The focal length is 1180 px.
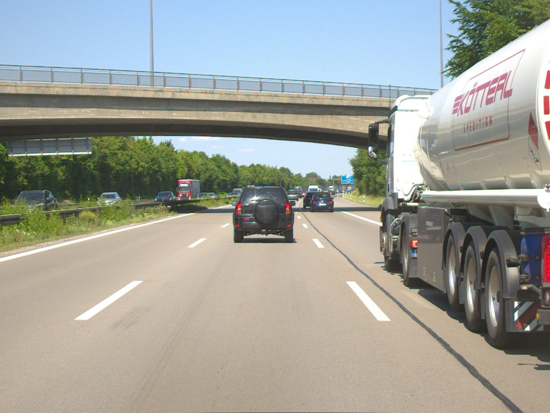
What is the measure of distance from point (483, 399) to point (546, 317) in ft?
3.47

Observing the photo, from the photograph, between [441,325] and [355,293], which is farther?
[355,293]

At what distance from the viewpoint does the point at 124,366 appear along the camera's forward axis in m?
10.3

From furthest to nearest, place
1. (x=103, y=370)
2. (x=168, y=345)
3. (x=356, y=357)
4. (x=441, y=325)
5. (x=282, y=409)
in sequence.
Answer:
(x=441, y=325), (x=168, y=345), (x=356, y=357), (x=103, y=370), (x=282, y=409)

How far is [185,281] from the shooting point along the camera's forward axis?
19629mm

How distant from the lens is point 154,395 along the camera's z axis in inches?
348

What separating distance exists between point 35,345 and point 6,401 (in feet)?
10.5

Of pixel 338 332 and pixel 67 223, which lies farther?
pixel 67 223

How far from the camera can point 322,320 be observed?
14.0 metres

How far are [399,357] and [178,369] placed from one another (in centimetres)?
213

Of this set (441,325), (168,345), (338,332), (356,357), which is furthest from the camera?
(441,325)

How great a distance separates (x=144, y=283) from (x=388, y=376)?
32.9 ft

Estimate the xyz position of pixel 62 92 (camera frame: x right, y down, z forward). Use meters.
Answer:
(-12.88, -6.88, 71.33)

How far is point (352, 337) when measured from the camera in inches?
486

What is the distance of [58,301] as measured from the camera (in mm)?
16158

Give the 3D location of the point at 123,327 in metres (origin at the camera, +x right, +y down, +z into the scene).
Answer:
(-1.69, 1.33, 13.13)

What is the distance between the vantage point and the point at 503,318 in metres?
11.5

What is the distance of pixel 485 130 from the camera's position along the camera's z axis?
1247cm

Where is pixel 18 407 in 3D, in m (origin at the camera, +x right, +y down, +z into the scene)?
(-1.82, 1.42, 8.41)

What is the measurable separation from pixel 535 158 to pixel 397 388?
2714 mm

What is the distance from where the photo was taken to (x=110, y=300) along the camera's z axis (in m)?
16.3

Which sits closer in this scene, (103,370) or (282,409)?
(282,409)

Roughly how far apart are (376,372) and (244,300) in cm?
659
